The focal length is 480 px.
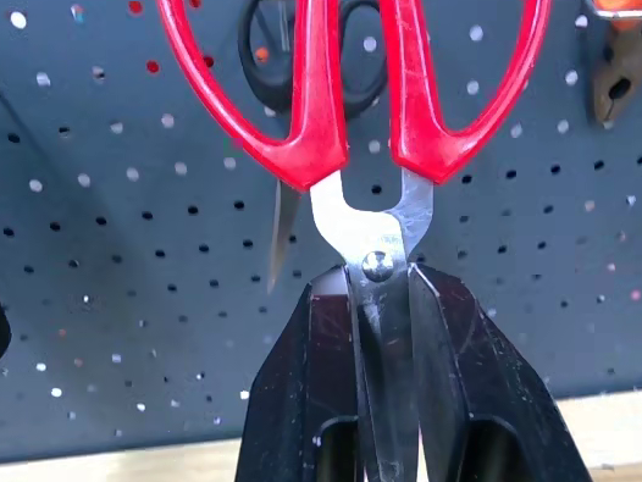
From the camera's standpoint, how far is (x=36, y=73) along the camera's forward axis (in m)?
0.232

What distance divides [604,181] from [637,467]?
0.194 metres

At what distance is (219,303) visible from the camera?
30.1 centimetres

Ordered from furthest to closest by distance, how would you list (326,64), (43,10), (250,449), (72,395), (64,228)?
1. (72,395)
2. (64,228)
3. (43,10)
4. (326,64)
5. (250,449)

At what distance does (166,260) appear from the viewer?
0.285 m

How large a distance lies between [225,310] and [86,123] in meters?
0.131

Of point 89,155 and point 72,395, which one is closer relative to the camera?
point 89,155

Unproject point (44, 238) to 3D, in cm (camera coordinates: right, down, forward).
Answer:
(-15.5, -0.1, 27.6)

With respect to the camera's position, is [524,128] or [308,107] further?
[524,128]

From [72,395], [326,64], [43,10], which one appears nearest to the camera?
[326,64]

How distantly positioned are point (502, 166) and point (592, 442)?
0.211 meters

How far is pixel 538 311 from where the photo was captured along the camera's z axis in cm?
30.8

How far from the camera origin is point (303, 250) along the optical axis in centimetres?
28.2

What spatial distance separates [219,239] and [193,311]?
2.24 inches

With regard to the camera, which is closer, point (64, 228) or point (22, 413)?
point (64, 228)

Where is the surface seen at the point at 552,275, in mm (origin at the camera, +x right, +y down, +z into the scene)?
(144, 21, 294)

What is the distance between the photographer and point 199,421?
35.5cm

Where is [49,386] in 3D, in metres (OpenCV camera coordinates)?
(-0.189, 0.102, 0.339)

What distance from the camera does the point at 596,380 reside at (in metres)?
0.340

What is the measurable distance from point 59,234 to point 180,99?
0.356ft

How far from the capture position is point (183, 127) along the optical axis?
0.805ft

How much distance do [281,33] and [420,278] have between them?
0.544 feet

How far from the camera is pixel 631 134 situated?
0.822ft
